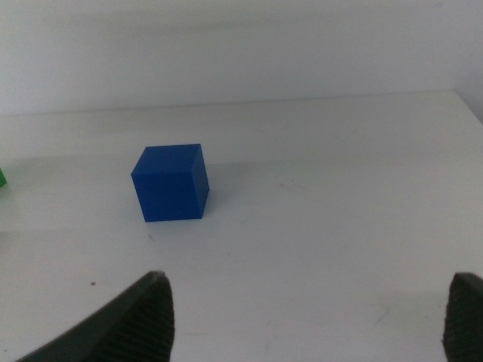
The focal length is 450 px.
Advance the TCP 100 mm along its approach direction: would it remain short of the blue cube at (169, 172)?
yes

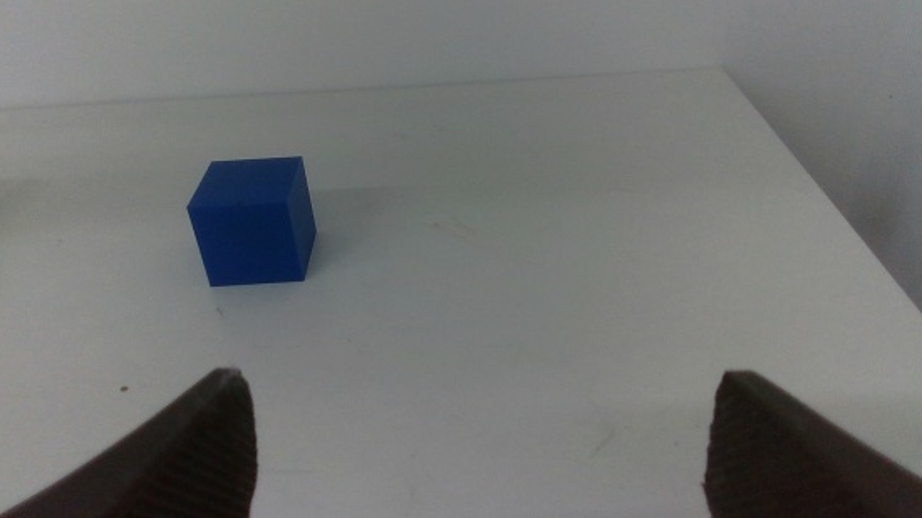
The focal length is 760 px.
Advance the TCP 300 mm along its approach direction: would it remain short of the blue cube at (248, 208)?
no

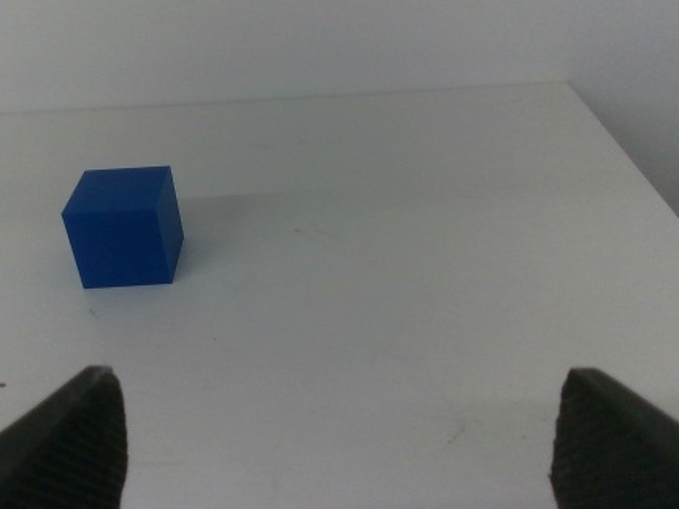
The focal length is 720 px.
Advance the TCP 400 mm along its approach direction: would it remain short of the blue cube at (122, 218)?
no

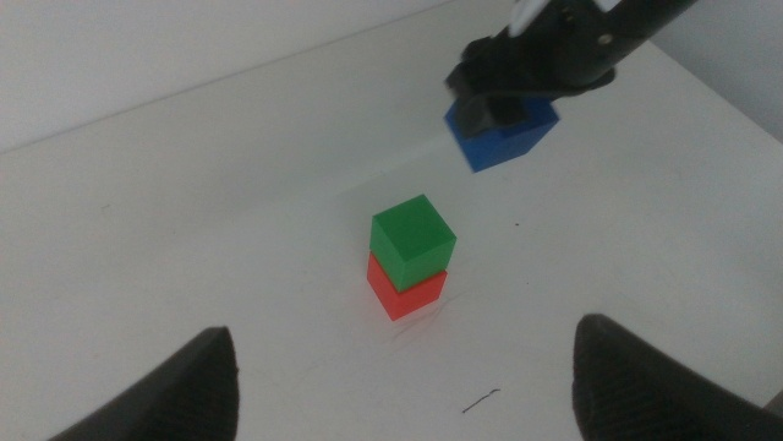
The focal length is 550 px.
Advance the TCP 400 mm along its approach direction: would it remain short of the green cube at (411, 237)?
no

